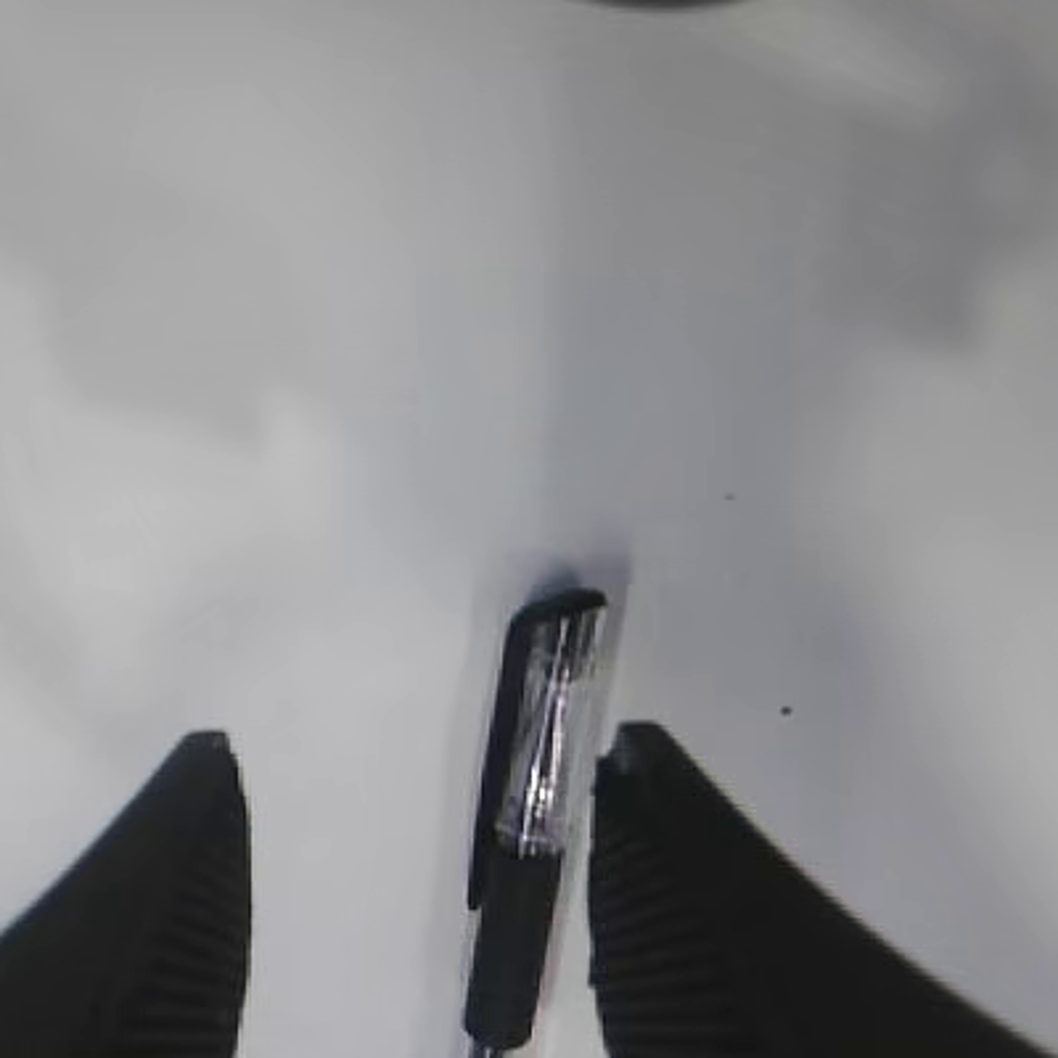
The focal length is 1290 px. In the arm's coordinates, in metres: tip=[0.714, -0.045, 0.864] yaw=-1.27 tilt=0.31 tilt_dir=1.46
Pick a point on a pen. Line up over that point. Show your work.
Pen: pixel (543, 699)
Where the gripper would land: (528, 546)
Offset right in the picture ≈ 0.005 m
Offset up in the picture ≈ -0.019 m
Picture right, in the arm's axes = (cos(yaw), sin(yaw)) = (cos(-1.27), sin(-1.27)) = (0.296, -0.955)
Picture up, in the arm's axes = (-sin(yaw), cos(yaw)) = (0.955, 0.296)
Move = offset right × picture right + offset up × picture up = 0.005 × (0.296, -0.955) + (-0.019) × (0.955, 0.296) = (-0.017, -0.010) m
Goal = tip + move = (0.714, -0.045) + (-0.017, -0.010) = (0.697, -0.055) m
Distance to move = √((-0.017)² + (-0.010)²) = 0.01972 m
Lined up before moving (within 0.02 m)? 0.01972 < 0.02, so yes
